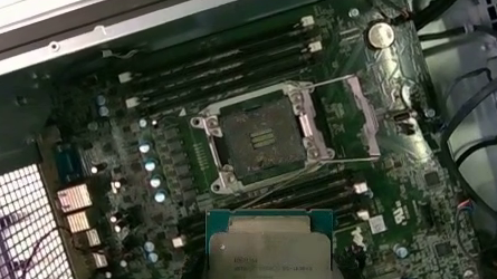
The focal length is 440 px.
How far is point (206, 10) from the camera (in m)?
0.210
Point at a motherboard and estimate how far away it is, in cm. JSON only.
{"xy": [302, 108], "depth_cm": 35.0}
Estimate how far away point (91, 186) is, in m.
0.342
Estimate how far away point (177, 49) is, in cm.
35.5
